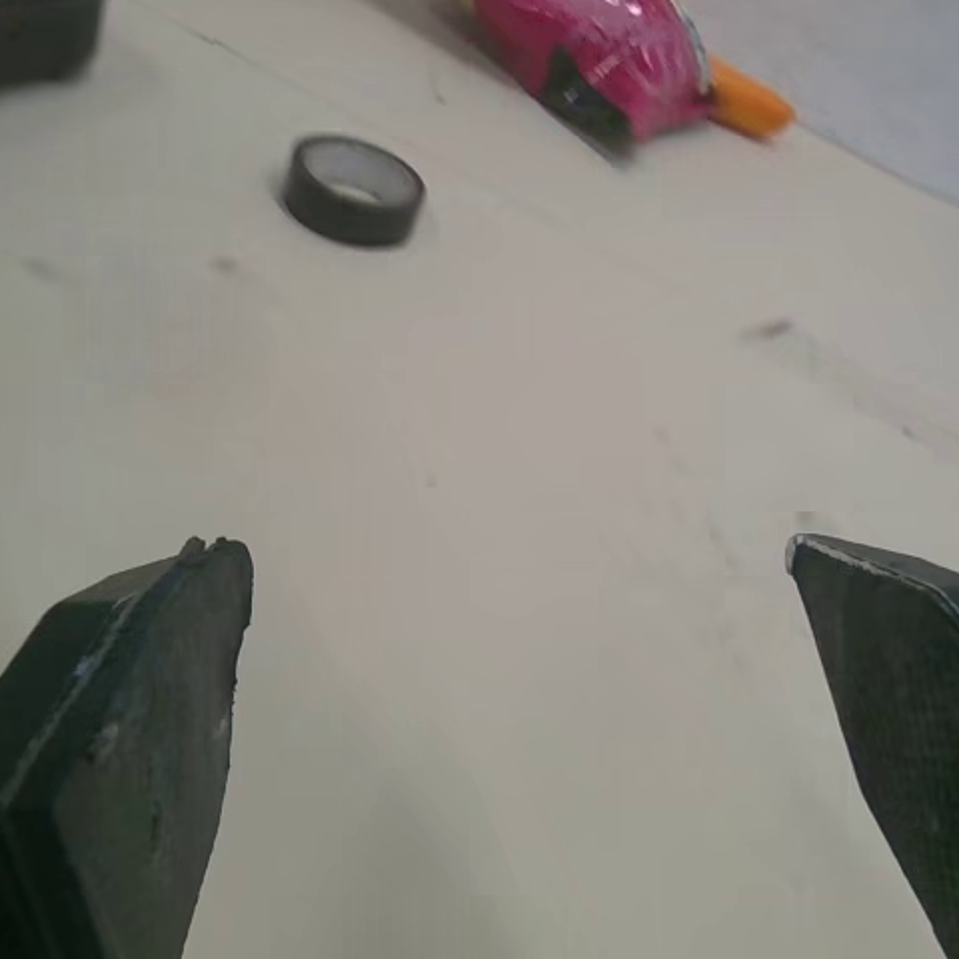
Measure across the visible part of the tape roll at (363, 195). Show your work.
Real size ≈ 4.9 cm
Edge pixels: (287, 170), (418, 214)
Apparent size = √((418 - 287)² + (214 - 170)²) = 138 px
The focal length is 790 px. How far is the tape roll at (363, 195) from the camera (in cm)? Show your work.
Depth = focal length × real size / apparent size = 790 × 4.9 / 138 = 28.1 cm
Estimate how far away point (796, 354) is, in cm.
35.0
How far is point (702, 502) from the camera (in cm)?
24.9
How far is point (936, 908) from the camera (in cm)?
7.1
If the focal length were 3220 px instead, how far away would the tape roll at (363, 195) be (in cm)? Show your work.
Depth = focal length × real size / apparent size = 3220 × 4.9 / 138 = 114.3 cm
